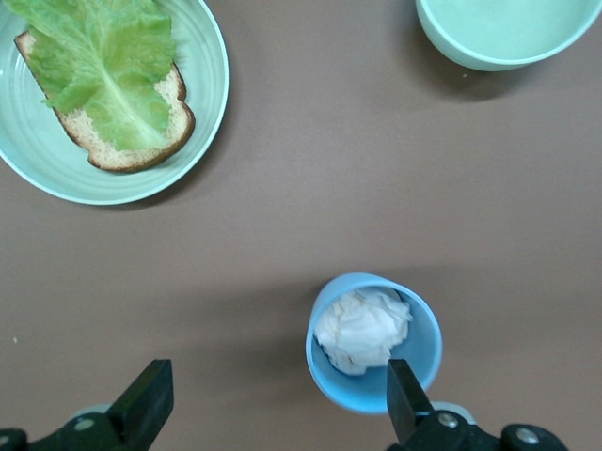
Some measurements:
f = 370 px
With a tolerance of 20 millimetres, is the gripper pointed at the white wad? Write 1 for yes and 0 for no.
Answer:
0
The white wad: still ahead of the fingertips after they advance 40 millimetres in the direction they face? Write 1 for yes and 0 for no.
Answer:
1
